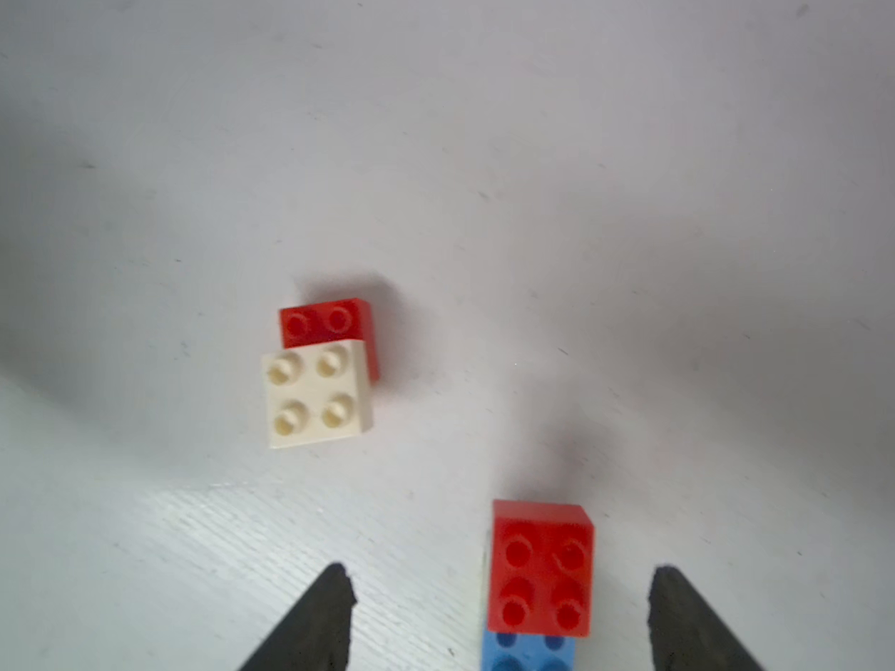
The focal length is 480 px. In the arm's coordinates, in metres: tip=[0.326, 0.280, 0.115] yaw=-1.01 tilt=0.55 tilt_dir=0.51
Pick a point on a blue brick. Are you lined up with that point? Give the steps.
Blue brick: at (528, 663)
Where the gripper would land: (481, 475)
Offset right in the image: about 0.015 m
Offset up in the image: about -0.051 m
Image right, in the arm's axes = (cos(yaw), sin(yaw)) = (cos(-1.01), sin(-1.01)) = (0.532, -0.847)
Image up, in the arm's axes = (-sin(yaw), cos(yaw)) = (0.847, 0.532)
Move = offset right * image right + offset up * image up = 0.015 * (0.532, -0.847) + (-0.051) * (0.847, 0.532) = (-0.035, -0.040) m
New position = tip + move = (0.326, 0.280) + (-0.035, -0.040) = (0.291, 0.240) m
Distance to move = sqrt((-0.035)^2 + (-0.040)^2) = 0.053 m
Lined up (within 0.02 m)? 0.053 >= 0.02, so no
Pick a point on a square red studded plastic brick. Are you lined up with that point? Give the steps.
Square red studded plastic brick: at (542, 535)
Where the gripper would land: (481, 475)
Offset right in the image: about 0.018 m
Offset up in the image: about -0.005 m
Image right, in the arm's axes = (cos(yaw), sin(yaw)) = (cos(-1.01), sin(-1.01)) = (0.532, -0.847)
Image up, in the arm's axes = (-sin(yaw), cos(yaw)) = (0.847, 0.532)
Move = offset right * image right + offset up * image up = 0.018 * (0.532, -0.847) + (-0.005) * (0.847, 0.532) = (0.005, -0.018) m
New position = tip + move = (0.326, 0.280) + (0.005, -0.018) = (0.331, 0.262) m
Distance to move = sqrt(0.005^2 + (-0.018)^2) = 0.019 m
Lined up (within 0.02 m)? 0.019 < 0.02, so yes
